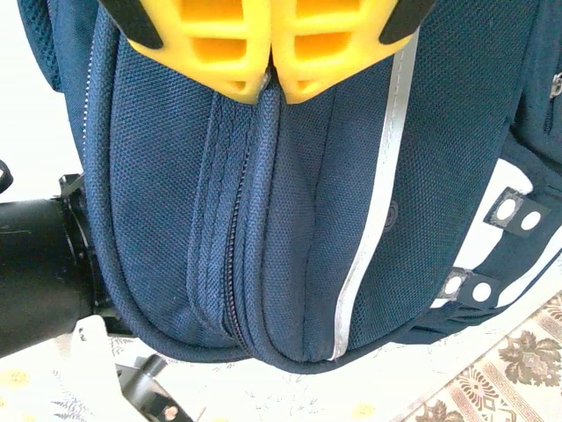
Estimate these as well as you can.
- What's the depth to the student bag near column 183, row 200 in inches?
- 4.0 in
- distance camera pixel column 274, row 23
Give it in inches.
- 2.3 in
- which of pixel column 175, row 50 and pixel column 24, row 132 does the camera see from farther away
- Pixel column 24, row 132
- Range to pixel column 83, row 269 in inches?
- 5.0 in
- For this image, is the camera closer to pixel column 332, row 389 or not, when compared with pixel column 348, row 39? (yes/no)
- No
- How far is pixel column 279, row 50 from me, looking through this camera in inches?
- 2.5 in
